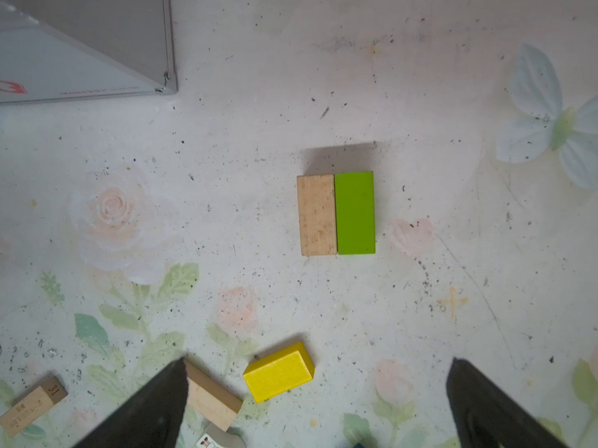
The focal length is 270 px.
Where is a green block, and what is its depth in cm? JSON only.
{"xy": [356, 213], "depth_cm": 20.9}
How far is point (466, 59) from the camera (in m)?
0.215
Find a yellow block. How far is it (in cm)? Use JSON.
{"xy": [277, 372], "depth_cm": 24.9}
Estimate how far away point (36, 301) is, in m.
0.288
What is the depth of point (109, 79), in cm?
20.5
